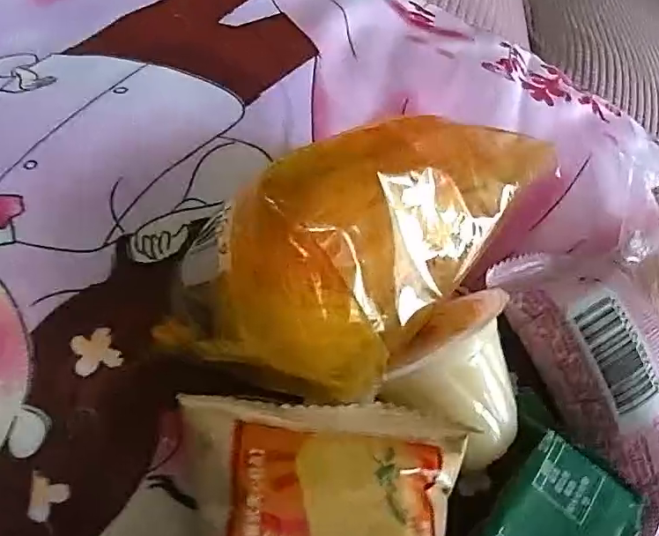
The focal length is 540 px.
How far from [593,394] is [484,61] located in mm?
191

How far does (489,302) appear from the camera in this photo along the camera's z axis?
129 millimetres

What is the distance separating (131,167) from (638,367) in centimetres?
16.1

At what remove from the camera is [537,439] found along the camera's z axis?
13.4 cm

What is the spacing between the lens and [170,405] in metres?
0.128

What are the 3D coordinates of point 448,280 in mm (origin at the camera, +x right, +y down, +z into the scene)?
(28, 2, 128)

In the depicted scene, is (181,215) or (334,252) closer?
(334,252)

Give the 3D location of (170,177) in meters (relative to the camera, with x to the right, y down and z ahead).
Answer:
(-0.047, -0.029, 0.159)

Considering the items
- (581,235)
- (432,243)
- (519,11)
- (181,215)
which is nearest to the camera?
(432,243)

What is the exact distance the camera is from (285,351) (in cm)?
11.1

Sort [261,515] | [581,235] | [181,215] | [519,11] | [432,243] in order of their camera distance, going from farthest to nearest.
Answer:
1. [519,11]
2. [581,235]
3. [181,215]
4. [432,243]
5. [261,515]

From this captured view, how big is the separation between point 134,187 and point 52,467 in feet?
0.277

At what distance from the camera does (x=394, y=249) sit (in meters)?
0.118

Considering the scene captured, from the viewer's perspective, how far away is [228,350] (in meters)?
0.114

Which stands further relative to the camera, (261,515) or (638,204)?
(638,204)

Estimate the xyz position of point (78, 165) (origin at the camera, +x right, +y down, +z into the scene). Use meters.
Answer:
(-0.074, -0.035, 0.152)

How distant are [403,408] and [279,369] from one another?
3.0 centimetres

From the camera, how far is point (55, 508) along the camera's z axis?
0.344ft

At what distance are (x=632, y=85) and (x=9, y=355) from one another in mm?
449

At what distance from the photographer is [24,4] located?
20.4 centimetres

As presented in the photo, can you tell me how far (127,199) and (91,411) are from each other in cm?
6.4

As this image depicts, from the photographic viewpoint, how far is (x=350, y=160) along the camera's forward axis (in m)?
0.120

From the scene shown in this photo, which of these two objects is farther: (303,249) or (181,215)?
(181,215)
